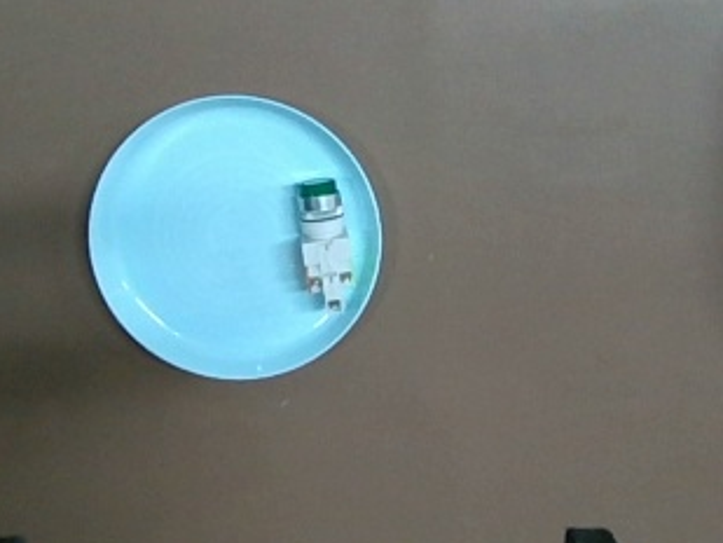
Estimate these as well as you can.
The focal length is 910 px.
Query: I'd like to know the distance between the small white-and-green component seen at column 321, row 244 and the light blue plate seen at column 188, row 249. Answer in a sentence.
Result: The segment joining the small white-and-green component seen at column 321, row 244 and the light blue plate seen at column 188, row 249 has a length of 93 millimeters.
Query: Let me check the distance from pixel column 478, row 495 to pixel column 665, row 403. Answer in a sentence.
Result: The real-world distance between pixel column 478, row 495 and pixel column 665, row 403 is approximately 143 millimeters.
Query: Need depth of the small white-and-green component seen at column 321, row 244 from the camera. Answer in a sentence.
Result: The distance between the camera and the small white-and-green component seen at column 321, row 244 comes out to 557 millimeters.
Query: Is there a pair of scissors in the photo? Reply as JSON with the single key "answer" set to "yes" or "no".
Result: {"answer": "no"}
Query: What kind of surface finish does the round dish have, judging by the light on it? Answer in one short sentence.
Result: It has a smooth, glossy finish with bright reflections.
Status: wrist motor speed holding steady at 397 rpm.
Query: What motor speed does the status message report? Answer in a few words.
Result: 397 rpm
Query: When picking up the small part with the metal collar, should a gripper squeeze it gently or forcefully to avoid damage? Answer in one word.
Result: Gently
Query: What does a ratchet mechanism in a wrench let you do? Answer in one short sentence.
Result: It lets you keep turning a fastener one way without removing and repositioning the wrench.
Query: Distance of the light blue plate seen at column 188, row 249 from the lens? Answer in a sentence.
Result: The distance between the lens and the light blue plate seen at column 188, row 249 is 587 millimeters.
